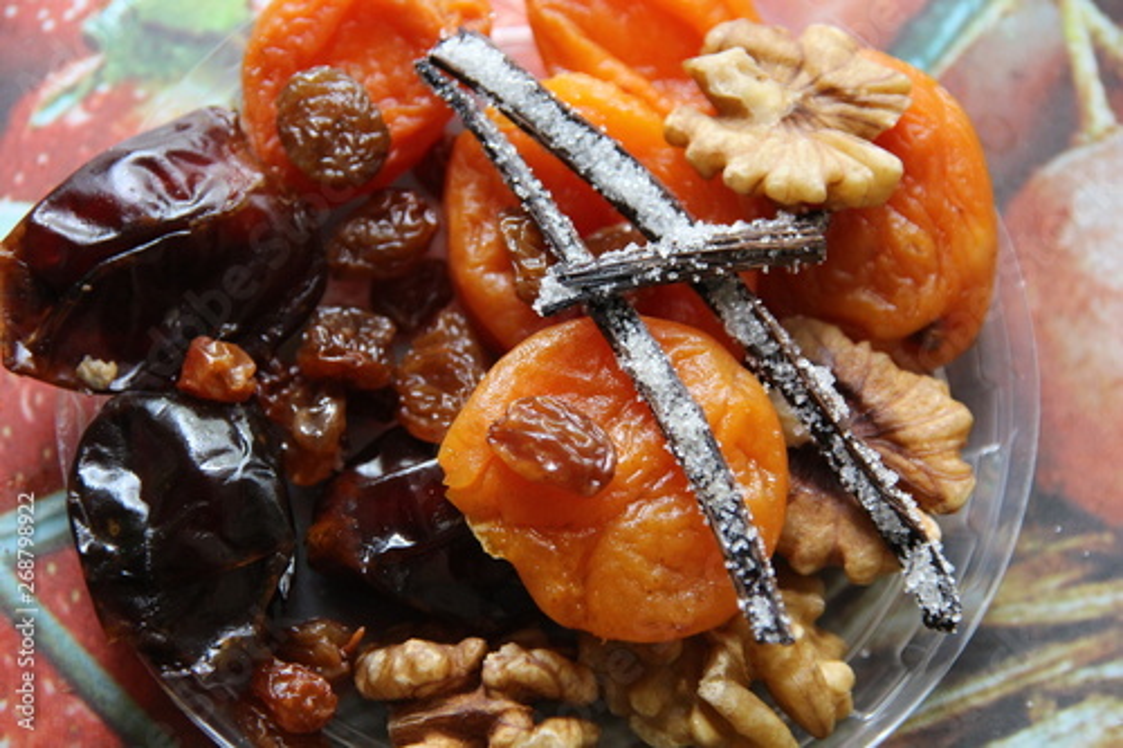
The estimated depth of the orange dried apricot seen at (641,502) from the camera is 18 centimetres.
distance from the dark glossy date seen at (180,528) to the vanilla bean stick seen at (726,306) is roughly 7 centimetres
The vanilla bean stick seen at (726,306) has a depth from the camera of 19 centimetres.
